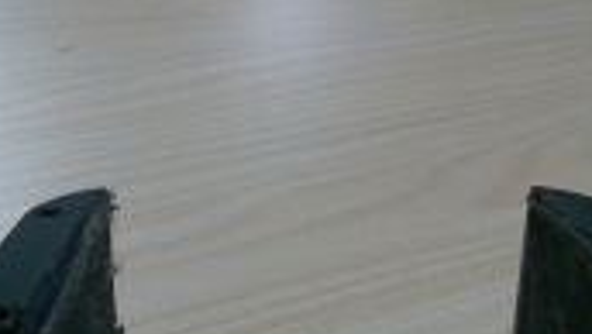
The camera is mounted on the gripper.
Tell me the distance between the camera and the table seen at (321, 290). Give it in m.
=> 0.193
Can you tell how far the spot at (301, 215) is from the camera? Give it in m.
=> 0.220
Depth reading at the spot at (215, 235)? Give it in m.
=> 0.208
Given the spot at (345, 70) and the spot at (173, 180), return the one farther from the camera.
=> spot at (345, 70)
The spot at (215, 270) vs the spot at (139, 53), which is nearer the lens?
=> spot at (215, 270)
Find the depth of the spot at (400, 294). Give it in m.
=> 0.195
